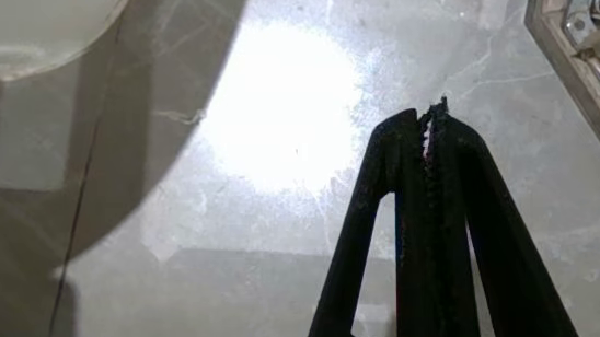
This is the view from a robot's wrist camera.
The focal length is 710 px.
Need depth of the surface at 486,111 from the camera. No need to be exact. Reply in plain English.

Estimated at 56cm.

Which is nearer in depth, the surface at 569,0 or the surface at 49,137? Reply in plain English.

Going with the surface at 569,0.

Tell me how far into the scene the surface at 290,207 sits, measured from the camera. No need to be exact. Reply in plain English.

57cm or so.

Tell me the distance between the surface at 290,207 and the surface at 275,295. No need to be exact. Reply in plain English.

Straight line: 7cm.

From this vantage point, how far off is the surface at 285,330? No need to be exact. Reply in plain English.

Looks like 57cm.

